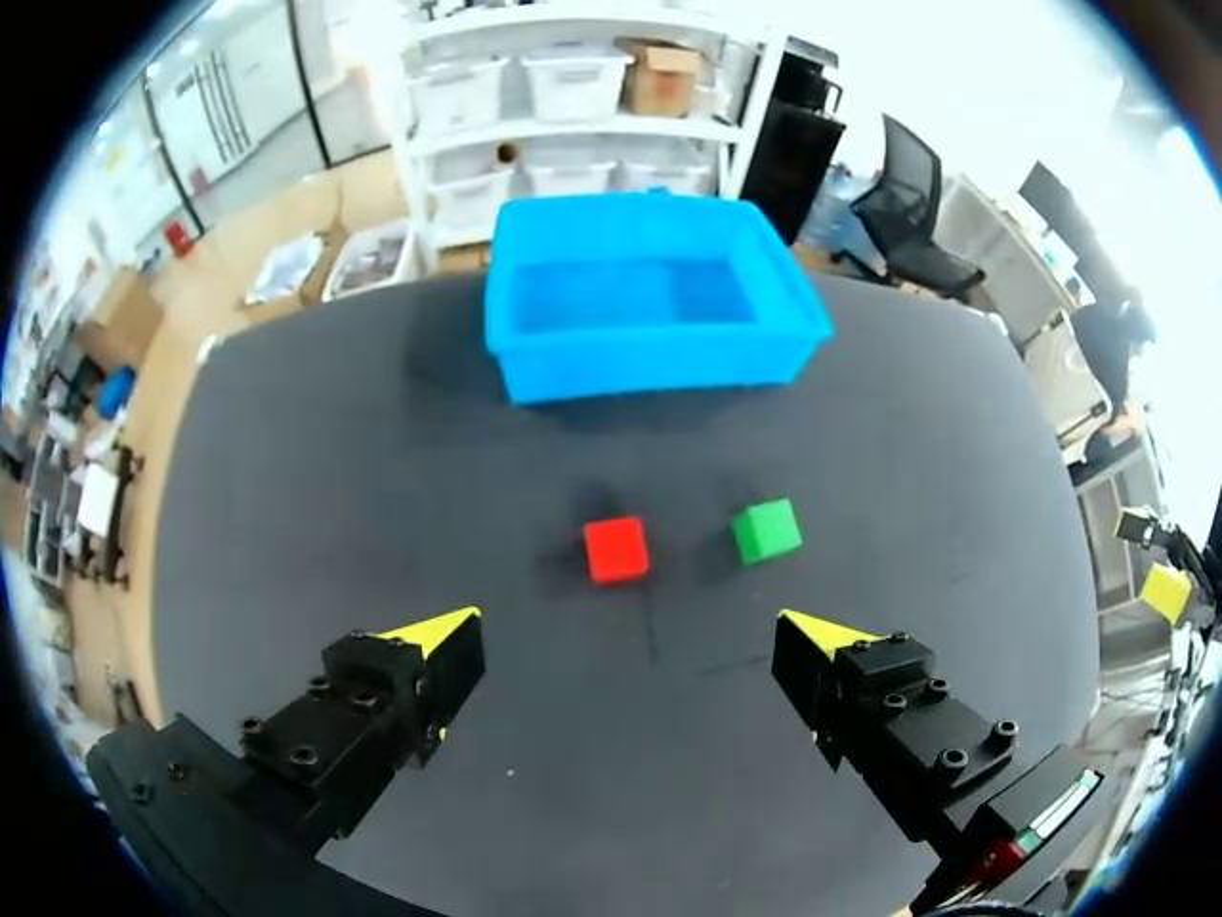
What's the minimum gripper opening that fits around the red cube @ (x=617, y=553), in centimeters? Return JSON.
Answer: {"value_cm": 3.2}
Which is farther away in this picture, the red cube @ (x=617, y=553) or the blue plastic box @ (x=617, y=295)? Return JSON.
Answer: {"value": "blue plastic box"}
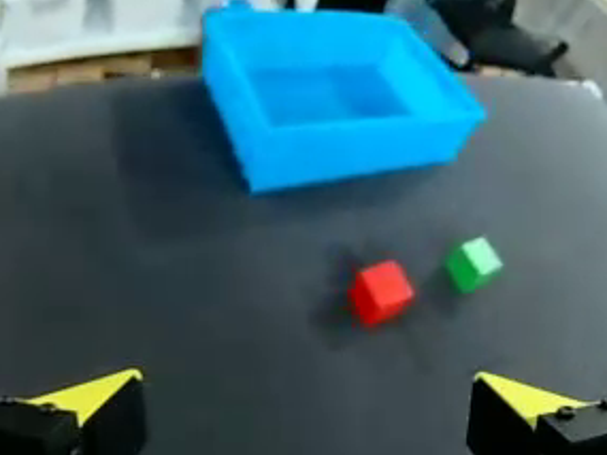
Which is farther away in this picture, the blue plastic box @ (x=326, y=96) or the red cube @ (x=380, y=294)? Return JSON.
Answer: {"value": "blue plastic box"}
